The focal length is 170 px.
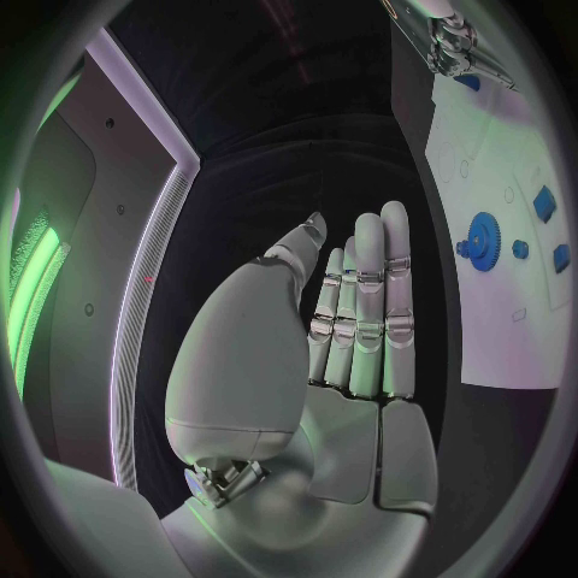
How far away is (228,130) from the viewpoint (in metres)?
1.180

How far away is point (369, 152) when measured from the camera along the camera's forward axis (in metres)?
0.665

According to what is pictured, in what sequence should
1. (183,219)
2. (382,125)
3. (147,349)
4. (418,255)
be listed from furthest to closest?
(183,219) > (147,349) > (382,125) > (418,255)

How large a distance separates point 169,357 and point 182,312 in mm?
253

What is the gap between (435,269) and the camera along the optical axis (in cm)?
43.9

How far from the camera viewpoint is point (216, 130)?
119.9 cm

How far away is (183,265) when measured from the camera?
3.298 ft

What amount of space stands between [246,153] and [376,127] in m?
0.950

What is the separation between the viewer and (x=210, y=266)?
0.871 m

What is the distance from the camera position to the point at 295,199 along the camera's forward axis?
0.748 metres

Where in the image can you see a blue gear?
(484, 239)

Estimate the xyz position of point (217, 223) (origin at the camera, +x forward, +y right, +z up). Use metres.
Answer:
(0.962, -0.477, 0.340)

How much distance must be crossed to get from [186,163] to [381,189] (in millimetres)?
1876

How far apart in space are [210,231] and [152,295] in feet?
2.474

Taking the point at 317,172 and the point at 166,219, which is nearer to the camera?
the point at 317,172

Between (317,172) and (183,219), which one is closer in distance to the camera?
(317,172)

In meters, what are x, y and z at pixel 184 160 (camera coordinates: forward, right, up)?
(1.338, -1.151, 1.112)

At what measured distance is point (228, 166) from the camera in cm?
115.6
